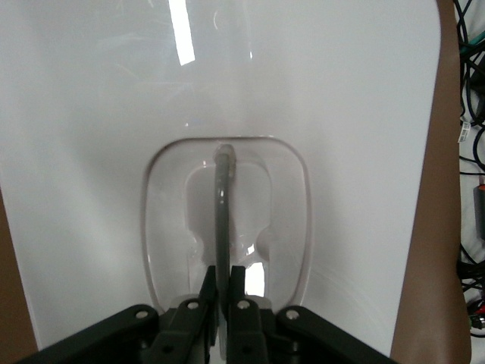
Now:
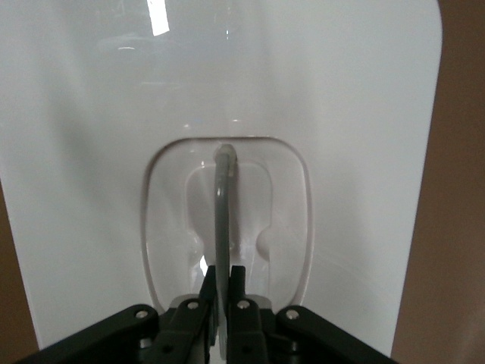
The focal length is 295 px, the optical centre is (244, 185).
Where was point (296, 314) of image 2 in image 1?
on the gripper
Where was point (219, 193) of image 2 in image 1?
moved
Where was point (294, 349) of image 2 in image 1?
on the gripper
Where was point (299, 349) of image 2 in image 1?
on the gripper
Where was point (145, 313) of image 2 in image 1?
on the gripper
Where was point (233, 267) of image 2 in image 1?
on the gripper
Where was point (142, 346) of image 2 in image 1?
on the gripper
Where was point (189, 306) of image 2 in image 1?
on the gripper
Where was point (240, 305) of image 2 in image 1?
on the gripper
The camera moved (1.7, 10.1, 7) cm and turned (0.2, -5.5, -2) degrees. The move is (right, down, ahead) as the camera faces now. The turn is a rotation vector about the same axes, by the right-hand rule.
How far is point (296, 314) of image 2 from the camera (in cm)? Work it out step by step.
Same point in image 1: it moves with the camera, so can't triangulate
Depth ≈ 10.9 cm
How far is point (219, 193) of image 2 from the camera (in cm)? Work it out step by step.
Same point in image 1: it moved, so can't triangulate
Depth ≈ 16.2 cm
